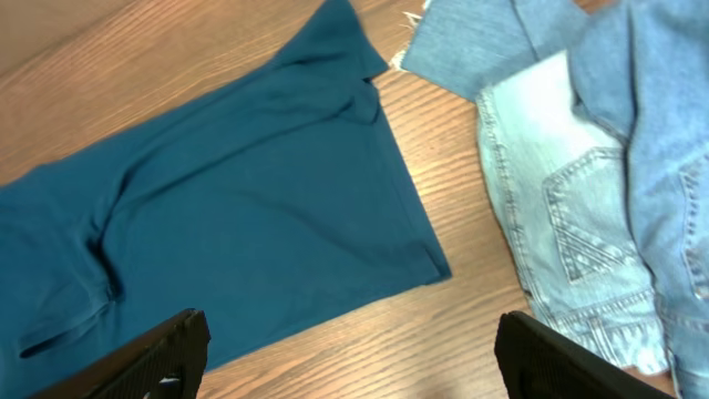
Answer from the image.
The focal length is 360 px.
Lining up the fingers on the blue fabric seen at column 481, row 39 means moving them 14.9 cm to the right and 6.6 cm up.
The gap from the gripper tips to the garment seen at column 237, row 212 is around 40.1 cm.
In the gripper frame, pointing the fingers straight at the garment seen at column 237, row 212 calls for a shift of 15.0 cm to the left and 14.0 cm down.
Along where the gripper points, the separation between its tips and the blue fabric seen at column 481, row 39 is 38.5 cm.
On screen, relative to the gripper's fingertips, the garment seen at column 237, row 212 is higher.
